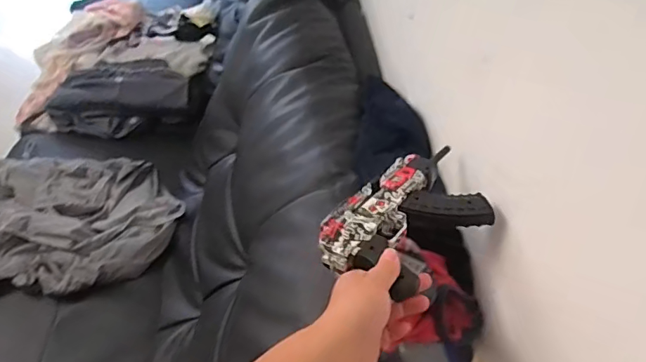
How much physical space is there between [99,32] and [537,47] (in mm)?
1712

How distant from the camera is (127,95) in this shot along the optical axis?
5.040ft

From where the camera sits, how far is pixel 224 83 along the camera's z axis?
1.214 m

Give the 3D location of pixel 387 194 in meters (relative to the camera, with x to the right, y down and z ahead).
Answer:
(0.074, 0.016, 0.551)

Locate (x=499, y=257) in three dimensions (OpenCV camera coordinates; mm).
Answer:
(197, 86, 542)

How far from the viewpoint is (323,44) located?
1.025 metres

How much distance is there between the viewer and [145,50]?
1763 millimetres

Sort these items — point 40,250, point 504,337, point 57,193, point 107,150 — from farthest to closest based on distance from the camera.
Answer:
point 107,150 → point 57,193 → point 40,250 → point 504,337

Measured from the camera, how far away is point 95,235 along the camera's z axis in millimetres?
1169

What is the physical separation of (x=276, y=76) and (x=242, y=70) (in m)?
0.144

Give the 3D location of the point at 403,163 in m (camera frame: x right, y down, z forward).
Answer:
(0.101, -0.022, 0.603)

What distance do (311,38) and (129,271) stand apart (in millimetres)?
683

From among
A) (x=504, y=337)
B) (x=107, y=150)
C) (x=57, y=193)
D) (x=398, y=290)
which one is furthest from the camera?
(x=107, y=150)

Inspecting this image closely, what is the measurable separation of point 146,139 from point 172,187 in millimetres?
277

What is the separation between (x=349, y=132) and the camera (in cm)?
81.5

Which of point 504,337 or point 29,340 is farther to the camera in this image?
point 29,340

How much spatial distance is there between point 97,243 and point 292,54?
0.650 metres

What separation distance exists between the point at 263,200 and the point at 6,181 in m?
0.881

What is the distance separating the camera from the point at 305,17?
105.4 cm

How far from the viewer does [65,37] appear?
174.2cm

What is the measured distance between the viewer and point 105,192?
4.337 feet

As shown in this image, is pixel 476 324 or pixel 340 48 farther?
pixel 340 48

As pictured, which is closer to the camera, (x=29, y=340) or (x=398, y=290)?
(x=398, y=290)
